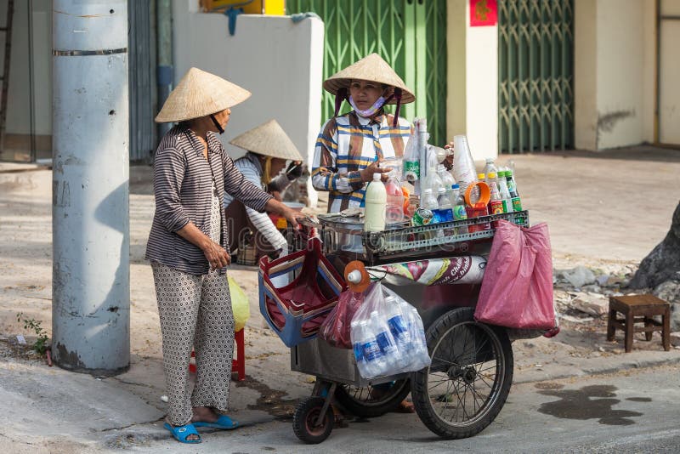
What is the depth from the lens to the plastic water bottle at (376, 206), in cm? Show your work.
Edges: (377, 173), (374, 232)
Actual size across the line of sight ≈ 26.5 cm
Size in pixels = √((377 − 374)² + (232 − 173)²) = 59 px
Focal length ≈ 1820 px
Depth = focal length × actual size ÷ size in pixels = 1820 × 26.5 ÷ 59 = 817.5 cm
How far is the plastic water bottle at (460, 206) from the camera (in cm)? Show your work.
Edges: (455, 184), (462, 233)
Actual size across the line of sight ≈ 24.0 cm
Size in pixels = √((462 − 455)² + (233 − 184)²) = 49 px
Depth = focal length × actual size ÷ size in pixels = 1820 × 24.0 ÷ 49 = 891.4 cm
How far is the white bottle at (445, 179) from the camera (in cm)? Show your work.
Edges: (439, 164), (451, 194)
Actual size across the line of sight ≈ 15.4 cm
Size in pixels = √((451 − 439)² + (194 − 164)²) = 32 px
Depth = focal length × actual size ÷ size in pixels = 1820 × 15.4 ÷ 32 = 875.9 cm
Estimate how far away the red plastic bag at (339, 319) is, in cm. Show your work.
Edges: (348, 289), (334, 346)
Actual size across the line of sight ≈ 26.4 cm
Size in pixels = √((348 − 334)² + (346 − 289)²) = 59 px
Depth = focal length × actual size ÷ size in pixels = 1820 × 26.4 ÷ 59 = 814.4 cm
